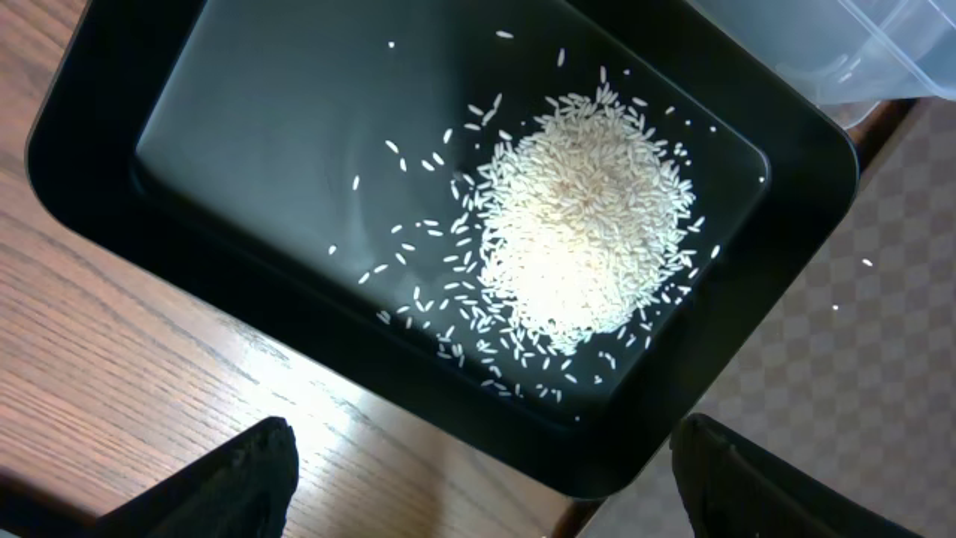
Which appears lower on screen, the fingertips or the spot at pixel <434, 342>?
The fingertips are lower in the photo.
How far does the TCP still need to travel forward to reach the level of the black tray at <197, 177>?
134 mm or so.
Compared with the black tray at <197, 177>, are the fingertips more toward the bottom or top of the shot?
The fingertips are closer to the bottom edge than the black tray at <197, 177>.
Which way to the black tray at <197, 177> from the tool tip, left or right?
Left, no doubt.
